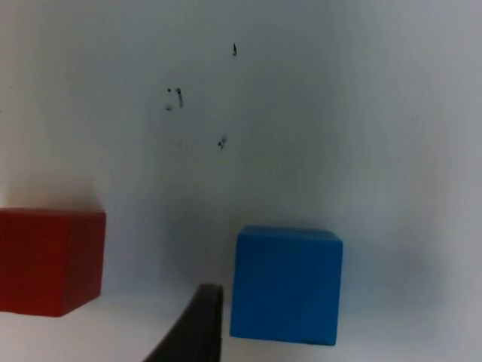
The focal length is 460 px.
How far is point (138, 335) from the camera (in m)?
0.27
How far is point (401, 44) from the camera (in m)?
0.27
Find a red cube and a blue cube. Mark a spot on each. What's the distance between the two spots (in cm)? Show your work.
Red cube: pixel (50, 249), depth ~ 22.7 cm
Blue cube: pixel (288, 268), depth ~ 21.7 cm
Offset across the image ~ 11.6 cm
Depth offset = 22.7 - 21.7 = 1.0 cm
Total distance = sqrt(offset across the image**2 + depth offset**2) = sqrt(11.6**2 + 1.0**2) = 11.6 cm
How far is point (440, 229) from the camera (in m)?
0.26
